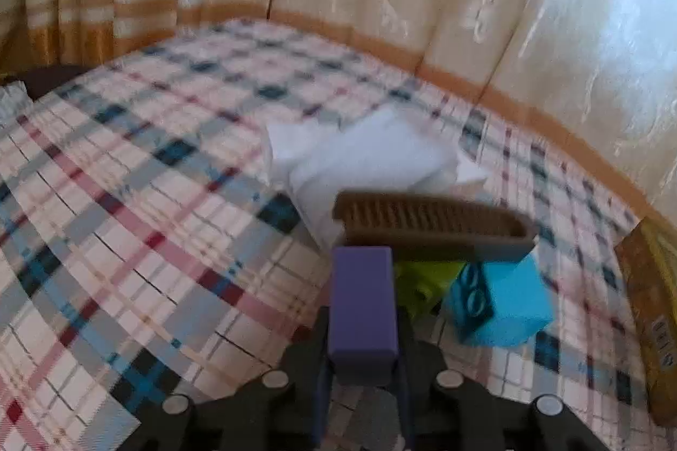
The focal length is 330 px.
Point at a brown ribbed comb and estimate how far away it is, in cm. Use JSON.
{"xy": [425, 223], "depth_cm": 12.7}
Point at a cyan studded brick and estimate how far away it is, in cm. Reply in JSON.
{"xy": [500, 302], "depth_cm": 13.2}
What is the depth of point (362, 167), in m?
0.151
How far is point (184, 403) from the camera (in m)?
0.066
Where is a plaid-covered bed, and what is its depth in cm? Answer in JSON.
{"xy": [101, 199], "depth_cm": 13.7}
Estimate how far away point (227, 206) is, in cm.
16.2
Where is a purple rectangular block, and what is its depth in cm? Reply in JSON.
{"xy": [362, 312], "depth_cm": 9.6}
